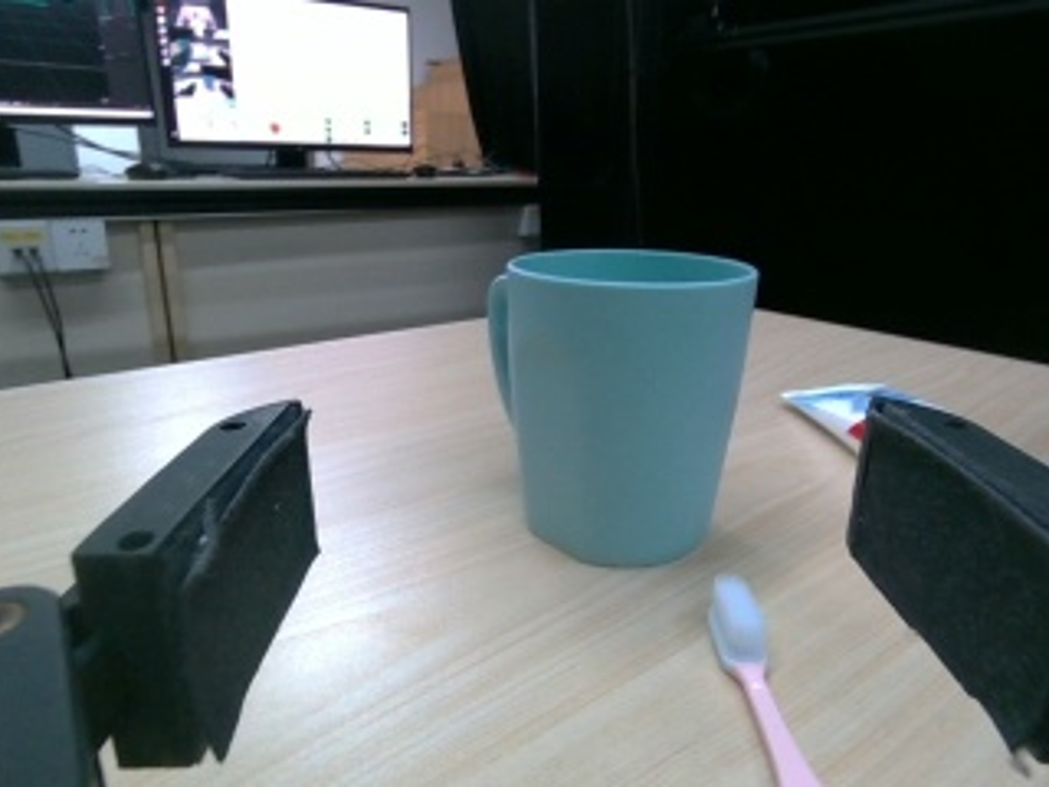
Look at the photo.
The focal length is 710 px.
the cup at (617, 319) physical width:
8.0 cm
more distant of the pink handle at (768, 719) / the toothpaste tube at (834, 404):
the toothpaste tube
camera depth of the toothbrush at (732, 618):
19.9 cm
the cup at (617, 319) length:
12.5 cm
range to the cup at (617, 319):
21.5 cm
